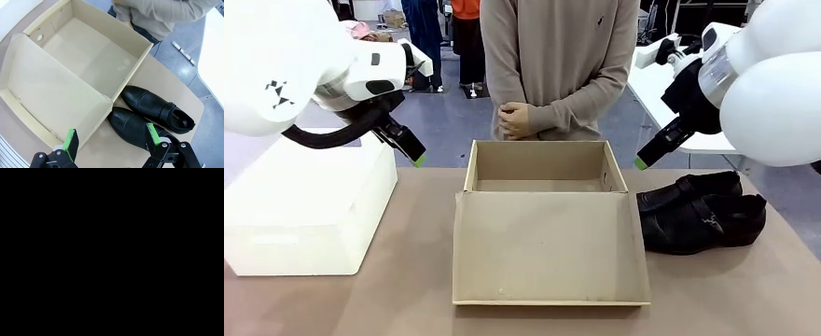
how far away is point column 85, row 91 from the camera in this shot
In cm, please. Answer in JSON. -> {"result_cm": 29.1}
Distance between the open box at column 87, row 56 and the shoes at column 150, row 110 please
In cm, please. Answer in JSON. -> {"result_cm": 27.6}
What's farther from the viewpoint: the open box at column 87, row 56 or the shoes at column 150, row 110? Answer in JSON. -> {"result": "open box"}
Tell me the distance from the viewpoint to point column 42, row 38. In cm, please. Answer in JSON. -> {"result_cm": 38.5}
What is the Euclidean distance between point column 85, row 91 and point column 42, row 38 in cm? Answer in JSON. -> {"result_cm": 27.8}
